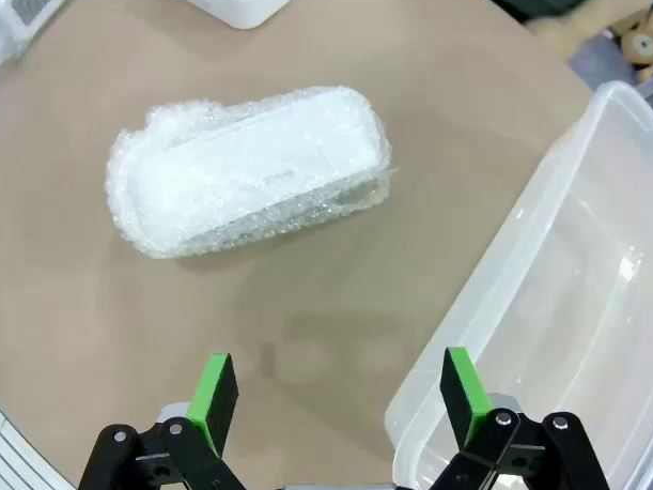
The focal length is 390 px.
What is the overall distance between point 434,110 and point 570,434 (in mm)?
275

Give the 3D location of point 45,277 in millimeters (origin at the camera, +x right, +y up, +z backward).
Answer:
(-210, -24, -237)

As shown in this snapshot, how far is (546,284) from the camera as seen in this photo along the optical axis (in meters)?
0.293

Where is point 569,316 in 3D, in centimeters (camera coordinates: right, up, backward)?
(21.3, -6.2, -29.2)

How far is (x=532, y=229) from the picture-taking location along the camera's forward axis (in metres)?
0.192

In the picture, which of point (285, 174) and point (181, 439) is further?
point (285, 174)

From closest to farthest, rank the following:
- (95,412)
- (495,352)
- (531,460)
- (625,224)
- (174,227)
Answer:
(531,460) → (174,227) → (95,412) → (495,352) → (625,224)

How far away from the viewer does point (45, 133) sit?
25.2cm

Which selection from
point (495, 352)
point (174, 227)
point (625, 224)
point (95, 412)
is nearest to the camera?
point (174, 227)

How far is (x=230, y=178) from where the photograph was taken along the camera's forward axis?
18.7 centimetres

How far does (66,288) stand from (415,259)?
0.258 m

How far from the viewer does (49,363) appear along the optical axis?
0.747 ft

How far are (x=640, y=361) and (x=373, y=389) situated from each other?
0.785ft

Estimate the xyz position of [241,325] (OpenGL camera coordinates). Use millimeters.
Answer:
(-58, -54, -254)

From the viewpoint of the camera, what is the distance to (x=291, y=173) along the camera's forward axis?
0.194m

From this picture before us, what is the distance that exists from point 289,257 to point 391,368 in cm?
10.6

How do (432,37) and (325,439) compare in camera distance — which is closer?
(325,439)

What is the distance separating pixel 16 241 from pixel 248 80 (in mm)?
225

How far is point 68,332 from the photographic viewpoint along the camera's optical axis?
0.234m

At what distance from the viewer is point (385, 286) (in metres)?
0.272

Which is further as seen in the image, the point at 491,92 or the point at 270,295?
the point at 491,92

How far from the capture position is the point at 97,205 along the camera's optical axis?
251 millimetres

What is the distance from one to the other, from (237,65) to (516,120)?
0.248 metres
